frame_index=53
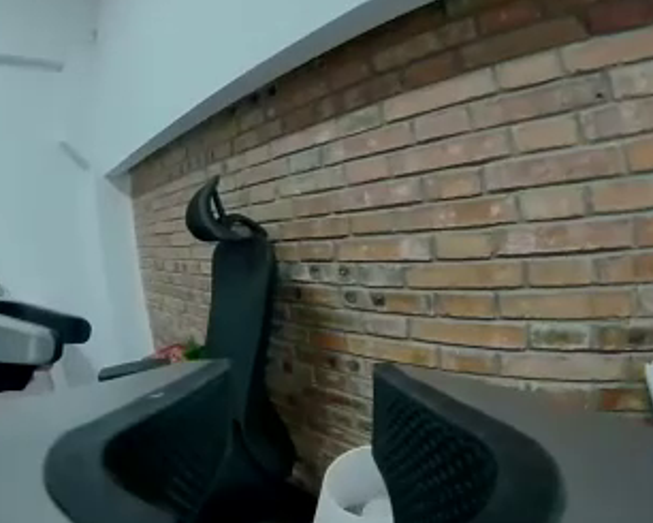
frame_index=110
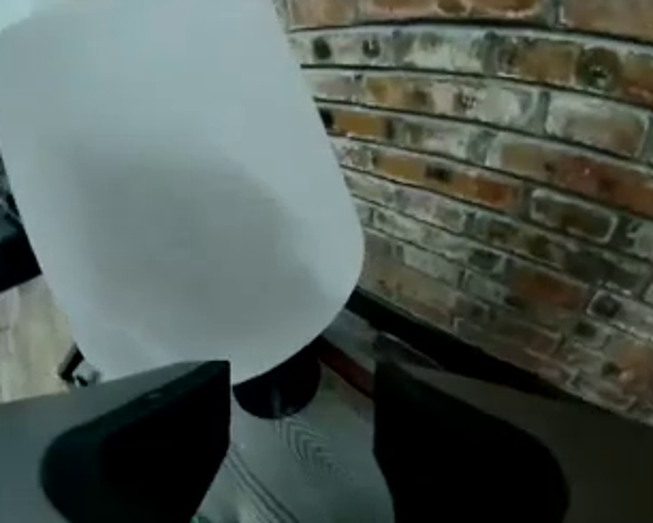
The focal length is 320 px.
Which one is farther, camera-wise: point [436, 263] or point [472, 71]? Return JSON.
{"estimate": "point [436, 263]"}
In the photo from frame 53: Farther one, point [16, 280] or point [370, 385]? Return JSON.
{"estimate": "point [16, 280]"}
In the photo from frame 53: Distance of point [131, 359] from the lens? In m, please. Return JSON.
{"estimate_m": 1.723}
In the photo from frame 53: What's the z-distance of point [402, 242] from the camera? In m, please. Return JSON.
{"estimate_m": 0.684}
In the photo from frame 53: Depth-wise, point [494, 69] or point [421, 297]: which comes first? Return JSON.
{"estimate": "point [494, 69]"}
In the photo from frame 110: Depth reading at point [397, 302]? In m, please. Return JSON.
{"estimate_m": 0.694}
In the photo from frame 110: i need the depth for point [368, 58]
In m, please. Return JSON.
{"estimate_m": 0.381}
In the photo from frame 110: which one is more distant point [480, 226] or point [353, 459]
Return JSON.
{"estimate": "point [480, 226]"}
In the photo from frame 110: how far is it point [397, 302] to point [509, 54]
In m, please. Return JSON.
{"estimate_m": 0.517}
